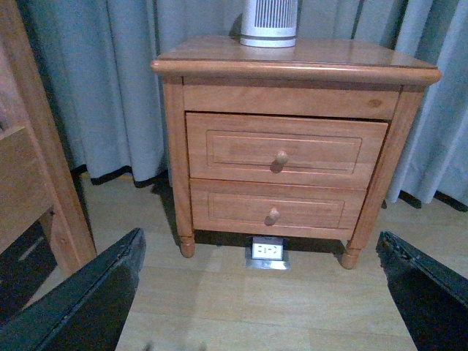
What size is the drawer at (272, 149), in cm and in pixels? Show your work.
Real size ≈ 35.8 cm
Edges: (188, 145), (377, 155)
Size in pixels = √((377 - 188)² + (155 - 145)²) = 189 px
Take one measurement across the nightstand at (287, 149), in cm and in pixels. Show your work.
Real size ≈ 43.1 cm
Edges: (169, 141), (398, 157)
Size in pixels = √((398 - 169)² + (157 - 141)²) = 230 px
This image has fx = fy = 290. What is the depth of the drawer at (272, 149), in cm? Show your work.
Depth = focal length · real size / size in pixels = 290 · 35.8 / 189 = 54.9 cm
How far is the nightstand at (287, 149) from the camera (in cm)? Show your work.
Depth = focal length · real size / size in pixels = 290 · 43.1 / 230 = 54.3 cm
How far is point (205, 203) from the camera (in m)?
0.642
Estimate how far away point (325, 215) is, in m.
0.622
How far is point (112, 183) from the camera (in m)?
1.023
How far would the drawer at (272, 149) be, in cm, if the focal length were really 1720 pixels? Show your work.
Depth = focal length · real size / size in pixels = 1720 · 35.8 / 189 = 325.8 cm
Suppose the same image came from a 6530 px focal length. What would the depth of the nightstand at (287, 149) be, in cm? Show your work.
Depth = focal length · real size / size in pixels = 6530 · 43.1 / 230 = 1223.7 cm
